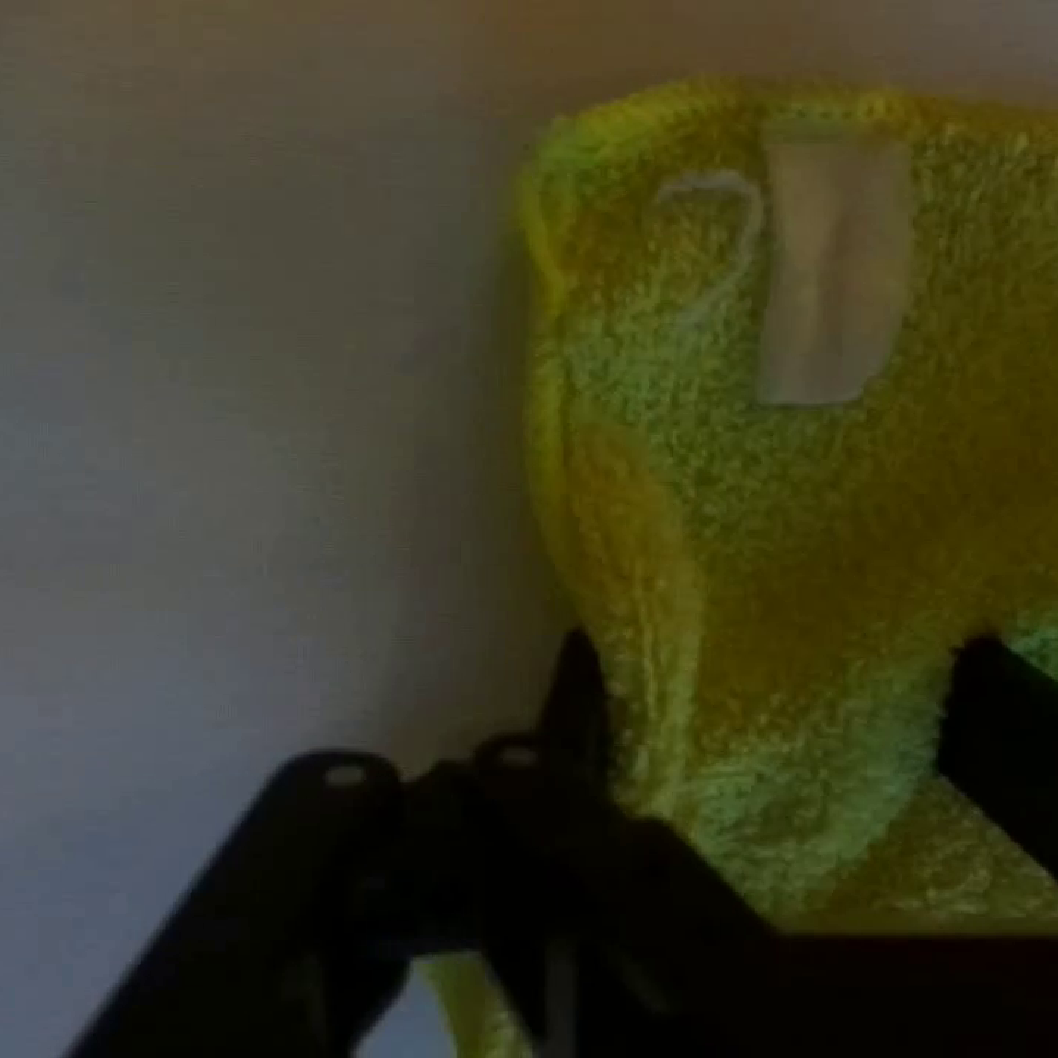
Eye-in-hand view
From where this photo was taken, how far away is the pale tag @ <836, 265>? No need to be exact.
16 centimetres
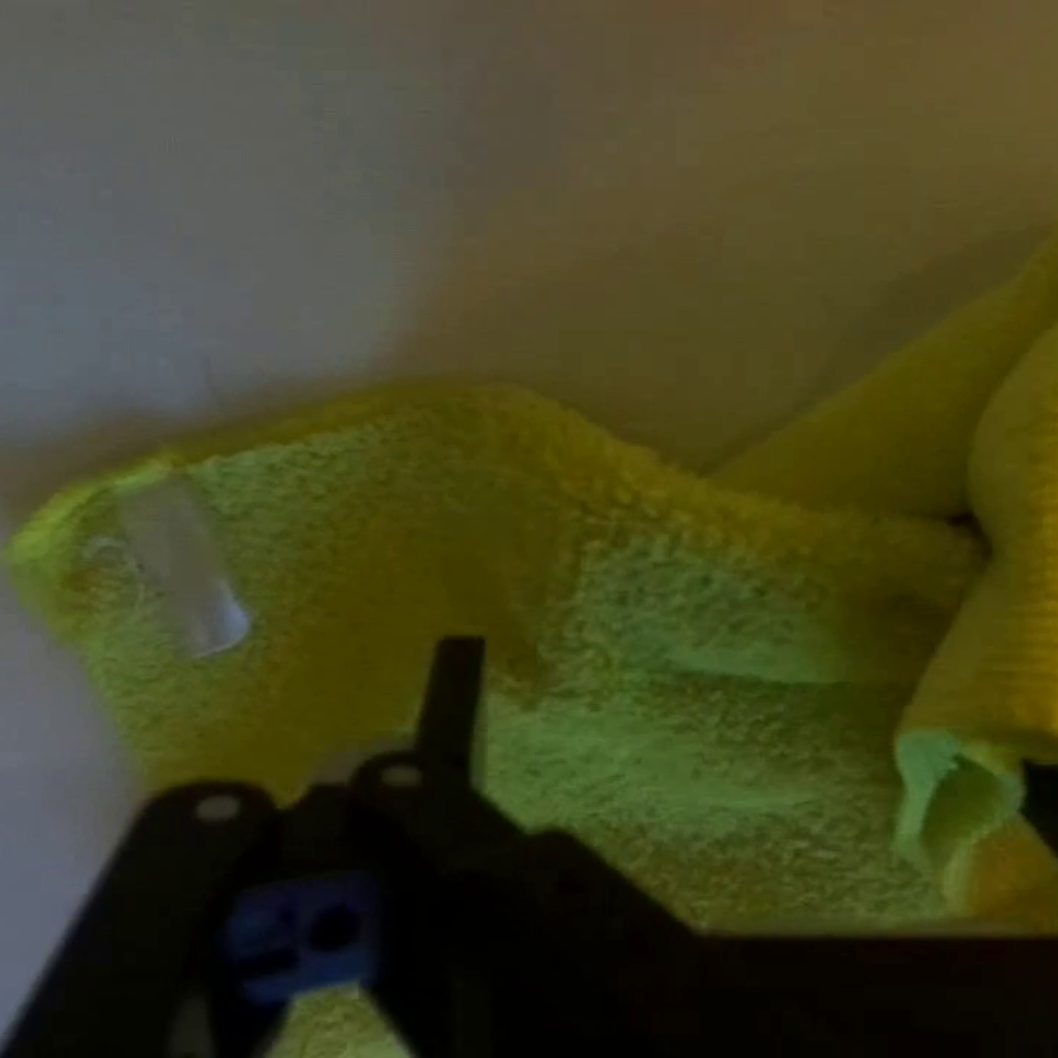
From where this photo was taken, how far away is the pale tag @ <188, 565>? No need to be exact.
23 centimetres
